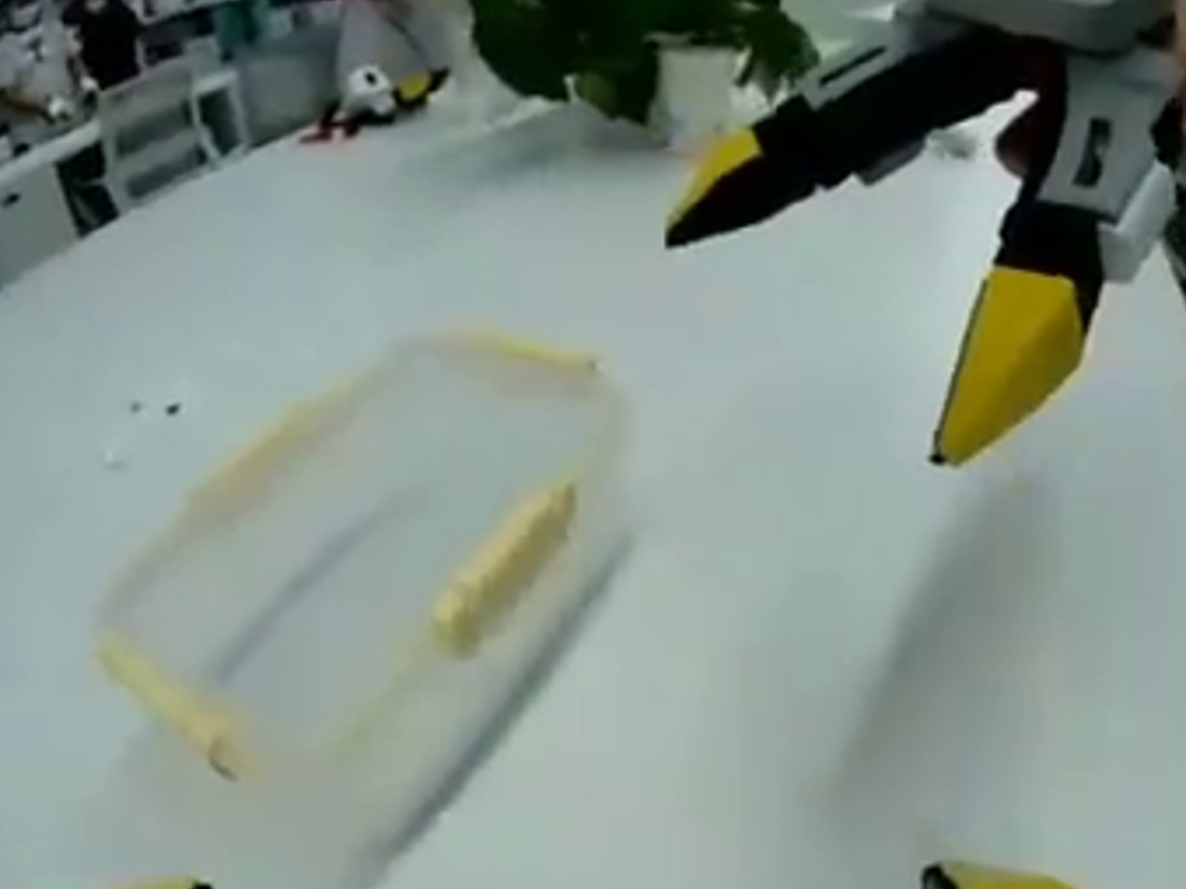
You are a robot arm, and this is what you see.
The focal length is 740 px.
### width check, the container located at (348, 607) vs 7 centimeters: is it wider
(Y/N)
Y

### Of the potted plant located at (641, 15) and the container located at (348, 607), which one is farther from the camera?
potted plant

